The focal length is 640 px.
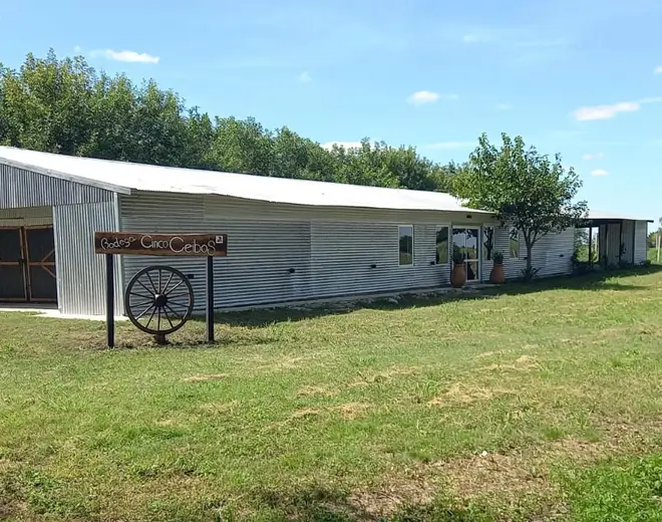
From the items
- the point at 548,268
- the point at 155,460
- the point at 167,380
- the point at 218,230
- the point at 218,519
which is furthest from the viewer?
the point at 548,268

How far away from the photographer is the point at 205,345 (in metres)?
9.09

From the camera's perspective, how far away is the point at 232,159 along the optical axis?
4281 cm

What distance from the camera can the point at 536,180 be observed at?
67.1 feet

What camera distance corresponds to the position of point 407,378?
21.4ft

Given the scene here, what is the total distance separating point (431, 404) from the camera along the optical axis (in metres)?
5.59

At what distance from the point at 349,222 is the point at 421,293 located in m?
2.90

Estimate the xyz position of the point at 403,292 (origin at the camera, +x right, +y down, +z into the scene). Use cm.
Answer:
(204, 89, 1788)

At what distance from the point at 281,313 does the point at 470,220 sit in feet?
33.5

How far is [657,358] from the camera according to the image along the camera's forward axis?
7.42 meters

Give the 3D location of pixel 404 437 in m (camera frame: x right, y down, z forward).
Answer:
(0.55, 1.30, 4.71)

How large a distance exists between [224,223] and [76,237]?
294 centimetres

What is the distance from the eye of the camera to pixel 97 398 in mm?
5789

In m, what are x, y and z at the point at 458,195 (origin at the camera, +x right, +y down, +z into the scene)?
(4.46, -2.29, 22.23)

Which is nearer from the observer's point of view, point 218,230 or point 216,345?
point 216,345

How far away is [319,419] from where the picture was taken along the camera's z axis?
5.14 metres

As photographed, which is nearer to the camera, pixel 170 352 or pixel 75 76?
pixel 170 352

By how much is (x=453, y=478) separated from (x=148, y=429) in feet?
7.53

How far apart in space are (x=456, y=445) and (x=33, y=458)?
291 cm

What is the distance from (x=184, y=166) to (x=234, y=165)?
7.94m

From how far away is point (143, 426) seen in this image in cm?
489

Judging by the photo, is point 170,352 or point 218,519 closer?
point 218,519

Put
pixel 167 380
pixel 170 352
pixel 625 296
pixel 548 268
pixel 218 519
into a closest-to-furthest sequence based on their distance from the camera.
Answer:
pixel 218 519
pixel 167 380
pixel 170 352
pixel 625 296
pixel 548 268
